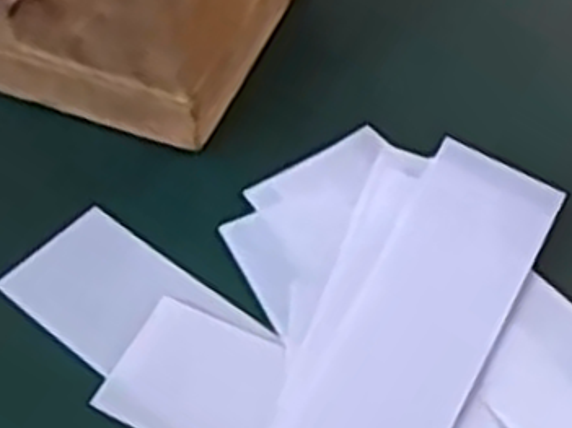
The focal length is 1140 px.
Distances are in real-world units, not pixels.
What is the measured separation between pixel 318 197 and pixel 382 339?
4.2 cm

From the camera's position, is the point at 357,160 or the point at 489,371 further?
the point at 357,160

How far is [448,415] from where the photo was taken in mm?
254

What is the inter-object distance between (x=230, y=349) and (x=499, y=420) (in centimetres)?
6.2

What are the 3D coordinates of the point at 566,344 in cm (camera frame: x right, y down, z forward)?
(6.4, 2.9, 26.0)

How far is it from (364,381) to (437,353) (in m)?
0.018

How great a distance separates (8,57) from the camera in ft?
0.964

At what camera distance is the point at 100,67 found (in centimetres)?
28.4

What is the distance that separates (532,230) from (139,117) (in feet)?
0.334

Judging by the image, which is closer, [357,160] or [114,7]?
[114,7]

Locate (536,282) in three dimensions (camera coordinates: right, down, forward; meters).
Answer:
(0.059, 0.016, 0.268)

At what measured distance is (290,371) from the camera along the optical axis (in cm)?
25.9

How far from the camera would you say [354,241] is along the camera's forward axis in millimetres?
274

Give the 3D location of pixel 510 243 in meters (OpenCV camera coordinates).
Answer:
(0.053, 0.007, 0.271)

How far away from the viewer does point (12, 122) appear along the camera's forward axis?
302mm

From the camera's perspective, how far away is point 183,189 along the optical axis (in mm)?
288

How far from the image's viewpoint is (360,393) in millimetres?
255

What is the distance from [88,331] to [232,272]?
0.118 feet

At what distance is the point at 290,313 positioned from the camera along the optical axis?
0.876 ft
